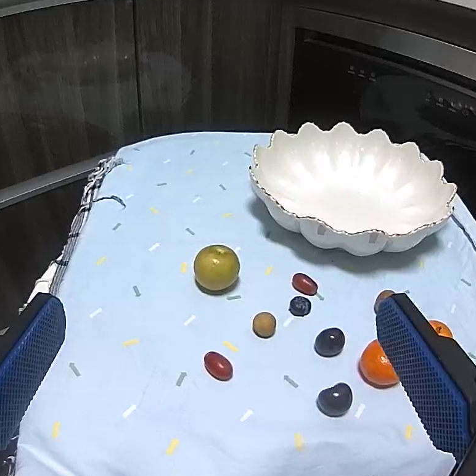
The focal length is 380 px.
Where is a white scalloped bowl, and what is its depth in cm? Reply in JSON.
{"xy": [352, 195], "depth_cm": 53.4}
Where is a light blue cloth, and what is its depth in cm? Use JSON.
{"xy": [176, 441], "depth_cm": 24.6}
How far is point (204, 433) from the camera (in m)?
0.254
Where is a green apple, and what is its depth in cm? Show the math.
Pixel: (216, 267)
Edges: (216, 244), (216, 295)
Size in the image = 295 - 244 = 51 px
Actual size ≈ 5.2 cm
Distance = focal length * actual size / size in the image = 380 * 5.2 / 51 = 38.7 cm
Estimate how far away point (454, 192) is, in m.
0.424
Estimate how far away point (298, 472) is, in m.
0.223
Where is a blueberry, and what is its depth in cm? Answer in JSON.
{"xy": [299, 306], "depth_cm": 35.7}
